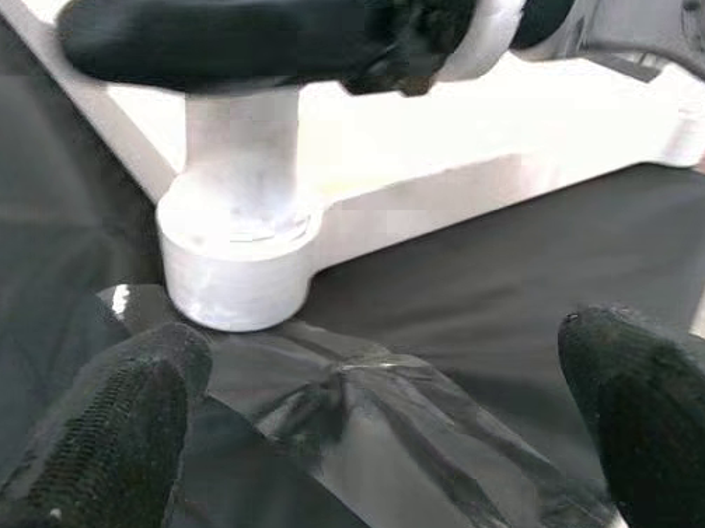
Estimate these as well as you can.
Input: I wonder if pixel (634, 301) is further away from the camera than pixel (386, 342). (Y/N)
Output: Y
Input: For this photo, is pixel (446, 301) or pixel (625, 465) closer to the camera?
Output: Pixel (625, 465).
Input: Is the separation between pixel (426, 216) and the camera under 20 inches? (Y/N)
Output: Y
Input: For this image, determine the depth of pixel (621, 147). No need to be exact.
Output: Close to 15 inches.
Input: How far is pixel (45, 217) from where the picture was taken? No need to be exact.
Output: Looks like 10 inches.
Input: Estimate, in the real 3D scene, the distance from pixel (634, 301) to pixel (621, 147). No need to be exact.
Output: 5 inches or so.
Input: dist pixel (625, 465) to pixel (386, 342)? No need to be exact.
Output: Roughly 6 inches in a straight line.
